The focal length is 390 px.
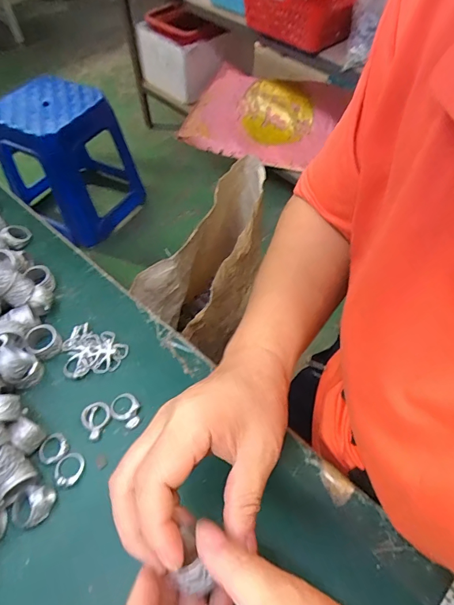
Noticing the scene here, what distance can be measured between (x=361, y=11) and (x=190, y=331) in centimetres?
78.4

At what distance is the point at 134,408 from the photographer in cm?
31.6

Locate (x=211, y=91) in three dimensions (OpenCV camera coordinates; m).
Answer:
(-0.050, -0.670, 1.244)

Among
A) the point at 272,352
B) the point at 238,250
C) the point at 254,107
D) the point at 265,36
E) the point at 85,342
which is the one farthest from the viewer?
the point at 254,107

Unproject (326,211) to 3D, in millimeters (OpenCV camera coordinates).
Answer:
(78, -71, 307)

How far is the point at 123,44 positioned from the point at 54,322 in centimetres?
171.0

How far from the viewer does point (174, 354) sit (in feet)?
1.139

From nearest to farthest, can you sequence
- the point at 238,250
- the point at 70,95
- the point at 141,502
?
the point at 141,502 < the point at 238,250 < the point at 70,95

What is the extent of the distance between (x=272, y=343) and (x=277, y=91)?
3.913 ft

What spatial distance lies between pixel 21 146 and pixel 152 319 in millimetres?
1158

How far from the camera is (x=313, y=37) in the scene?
0.856 metres

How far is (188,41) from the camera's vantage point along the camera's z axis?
4.059 ft

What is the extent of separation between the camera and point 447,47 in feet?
0.573

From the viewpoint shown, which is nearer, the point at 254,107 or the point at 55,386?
the point at 55,386

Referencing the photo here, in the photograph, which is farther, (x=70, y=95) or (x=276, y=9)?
(x=70, y=95)

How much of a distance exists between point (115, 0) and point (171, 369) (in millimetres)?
1870

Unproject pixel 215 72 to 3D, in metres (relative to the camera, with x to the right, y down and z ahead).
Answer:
(-0.037, -0.722, 1.230)

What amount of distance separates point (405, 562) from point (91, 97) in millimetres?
1221

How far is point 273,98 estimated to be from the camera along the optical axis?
123.1 centimetres

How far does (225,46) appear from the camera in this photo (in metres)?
1.197

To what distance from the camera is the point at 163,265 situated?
51.6cm

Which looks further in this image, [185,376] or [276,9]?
[276,9]

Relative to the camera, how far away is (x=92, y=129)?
1.088 metres
